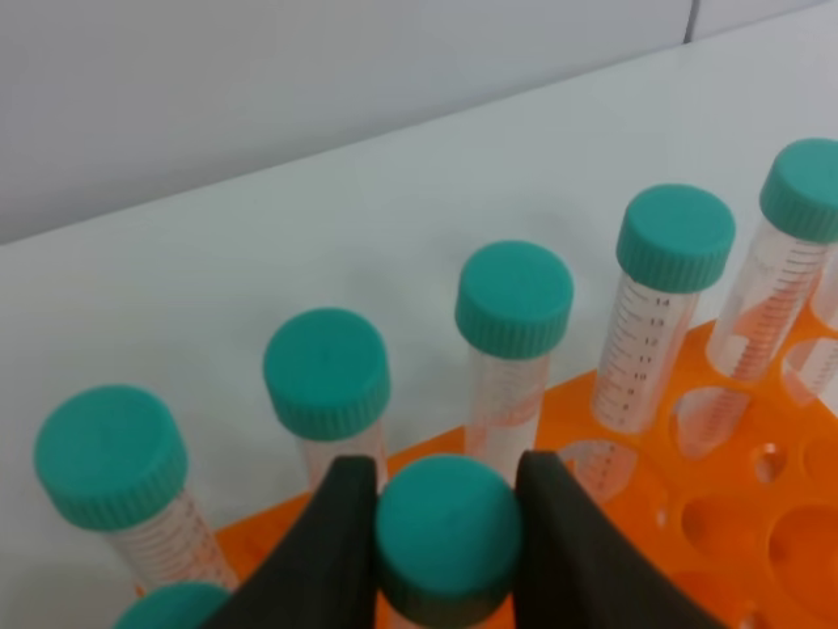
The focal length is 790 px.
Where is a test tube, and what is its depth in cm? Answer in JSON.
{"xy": [445, 533], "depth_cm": 10.5}
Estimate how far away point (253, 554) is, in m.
0.24
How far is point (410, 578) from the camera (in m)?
0.10
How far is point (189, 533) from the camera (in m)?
0.18
